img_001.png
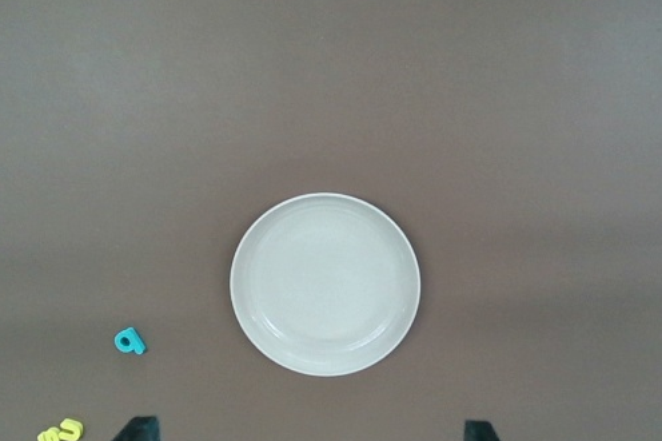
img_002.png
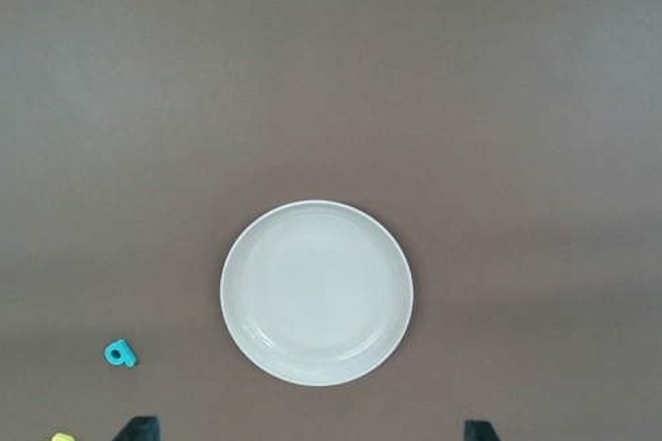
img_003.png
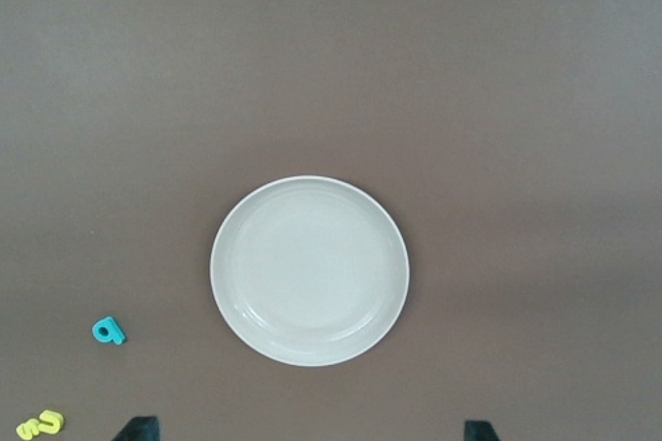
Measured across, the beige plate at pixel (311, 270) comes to 199 mm.
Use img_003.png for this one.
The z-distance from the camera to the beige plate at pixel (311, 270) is 536 mm.
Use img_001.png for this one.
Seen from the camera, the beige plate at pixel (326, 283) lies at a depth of 559 mm.
